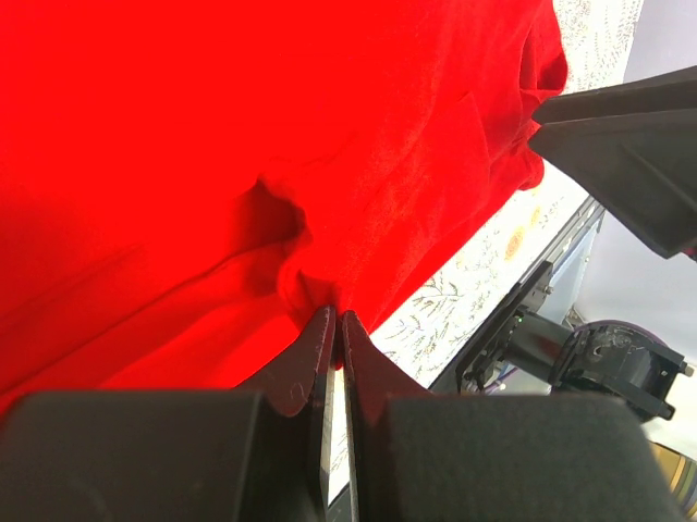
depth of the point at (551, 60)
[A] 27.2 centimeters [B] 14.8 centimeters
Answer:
[A] 27.2 centimeters
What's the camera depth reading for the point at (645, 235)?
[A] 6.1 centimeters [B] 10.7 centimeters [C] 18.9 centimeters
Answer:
[C] 18.9 centimeters
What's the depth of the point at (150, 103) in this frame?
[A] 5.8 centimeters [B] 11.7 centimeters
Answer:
[B] 11.7 centimeters
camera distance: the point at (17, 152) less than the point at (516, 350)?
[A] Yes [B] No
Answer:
[A] Yes
